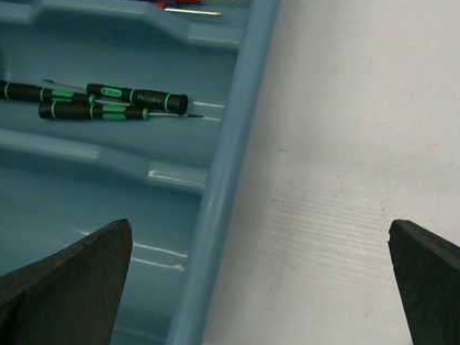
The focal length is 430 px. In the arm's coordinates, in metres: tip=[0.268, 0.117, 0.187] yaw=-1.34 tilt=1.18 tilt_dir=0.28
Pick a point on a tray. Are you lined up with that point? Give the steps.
Tray: pixel (8, 186)
Going straight down, the gripper lands at: (293, 277)
Gap right in the picture ~ -0.237 m
Gap up in the picture ~ 0.078 m
Picture right, in the arm's axes = (cos(yaw), sin(yaw)) = (cos(-1.34), sin(-1.34)) = (0.229, -0.973)
Picture up, in the arm's axes = (-sin(yaw), cos(yaw)) = (0.973, 0.229)
Move = gap right * picture right + gap up * picture up = -0.237 * (0.229, -0.973) + 0.078 * (0.973, 0.229) = (0.022, 0.248) m
Target = tip + move = (0.268, 0.117) + (0.022, 0.248) = (0.290, 0.365) m
Distance to move = sqrt(0.022**2 + 0.248**2) = 0.249 m
Lined up (within 0.02 m)? 0.249 >= 0.02, so no
